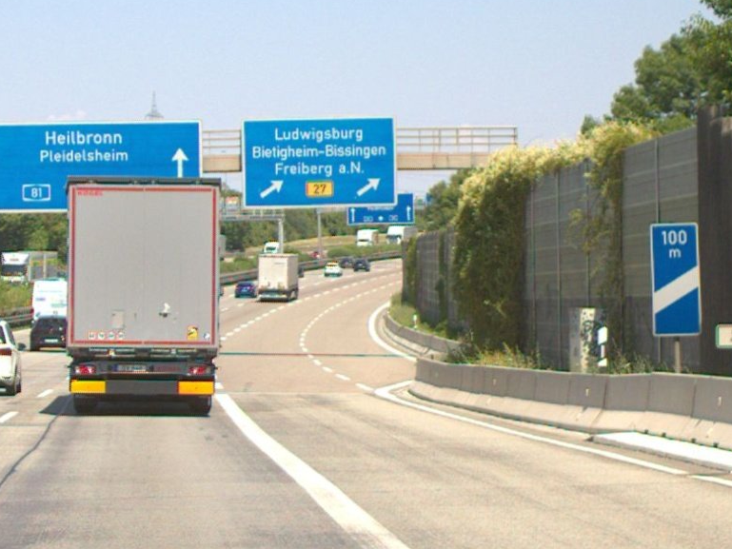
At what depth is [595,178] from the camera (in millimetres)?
63367

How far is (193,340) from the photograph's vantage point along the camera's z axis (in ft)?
175

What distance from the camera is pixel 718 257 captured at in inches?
1744

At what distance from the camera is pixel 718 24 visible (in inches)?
1841

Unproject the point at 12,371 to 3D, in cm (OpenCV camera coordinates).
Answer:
(-727, 199, 6694)

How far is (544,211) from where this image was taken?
70.6m

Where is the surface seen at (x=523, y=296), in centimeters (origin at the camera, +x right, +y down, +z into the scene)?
(344, 47, 7212)

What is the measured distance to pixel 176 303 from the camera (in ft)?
175

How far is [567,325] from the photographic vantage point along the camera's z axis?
68353 millimetres

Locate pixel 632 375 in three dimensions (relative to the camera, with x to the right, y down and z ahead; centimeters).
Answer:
(426, 161, 5243)

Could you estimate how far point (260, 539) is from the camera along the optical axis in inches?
891

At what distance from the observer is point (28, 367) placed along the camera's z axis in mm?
67055
